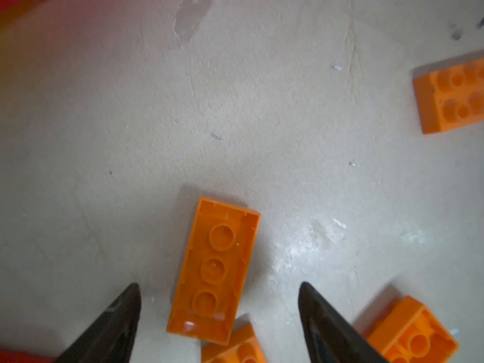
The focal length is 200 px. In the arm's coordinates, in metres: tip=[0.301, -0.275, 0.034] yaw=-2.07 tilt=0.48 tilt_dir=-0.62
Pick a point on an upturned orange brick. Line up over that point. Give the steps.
Upturned orange brick: at (214, 270)
Where the gripper would land: (216, 283)
Gap right in the image ≈ -0.001 m
Gap up in the image ≈ 0.006 m
Image right, in the arm's axes = (cos(yaw), sin(yaw)) = (cos(-2.07), sin(-2.07)) = (-0.479, -0.878)
Image up, in the arm's axes = (-sin(yaw), cos(yaw)) = (0.878, -0.479)
Move = gap right · image right + gap up · image up = -0.001 · (-0.479, -0.878) + 0.006 · (0.878, -0.479) = (0.006, -0.002) m
Target = tip + move = (0.301, -0.275) + (0.006, -0.002) = (0.307, -0.277) m
Length of the move = √(0.006² + (-0.002)²) = 0.006 m
Lined up to begin with (within 0.02 m)? 0.006 < 0.02, so yes
